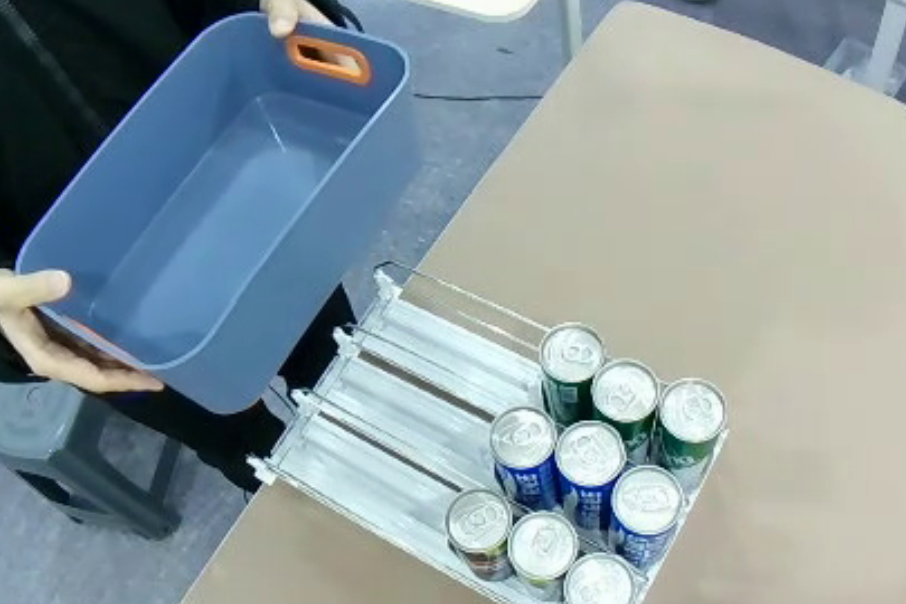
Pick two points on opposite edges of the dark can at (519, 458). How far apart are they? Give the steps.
Physical size ≈ 4.3 cm
Endpoints: (495, 459), (554, 457)
Size in the image = sqrt((554 - 495)^2 + (459 - 457)^2) = 59 px
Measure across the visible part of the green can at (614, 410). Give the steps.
Physical size ≈ 4.6 cm
Endpoints: (593, 410), (654, 410)
Size in the image = 654 - 593 = 61 px
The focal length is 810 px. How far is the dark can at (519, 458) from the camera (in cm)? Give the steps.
Distance from the camera = focal length * physical size / size in the image = 810 * 4.3 / 59 = 59.0 cm
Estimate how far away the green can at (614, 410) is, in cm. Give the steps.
Distance from the camera = focal length * physical size / size in the image = 810 * 4.6 / 61 = 61.1 cm
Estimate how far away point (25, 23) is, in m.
0.512
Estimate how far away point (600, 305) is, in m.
0.786
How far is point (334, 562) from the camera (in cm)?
73.6
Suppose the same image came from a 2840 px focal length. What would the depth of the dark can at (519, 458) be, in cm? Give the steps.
Distance from the camera = focal length * physical size / size in the image = 2840 * 4.3 / 59 = 207.0 cm
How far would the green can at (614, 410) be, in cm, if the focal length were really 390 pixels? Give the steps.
Distance from the camera = focal length * physical size / size in the image = 390 * 4.6 / 61 = 29.4 cm
